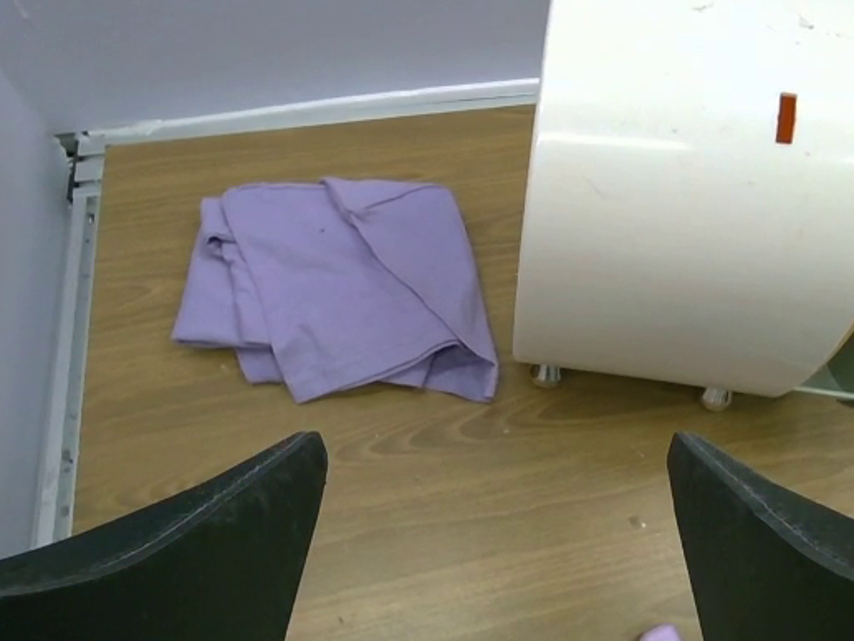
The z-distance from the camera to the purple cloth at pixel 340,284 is 468mm.
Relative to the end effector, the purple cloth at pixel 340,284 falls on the left.
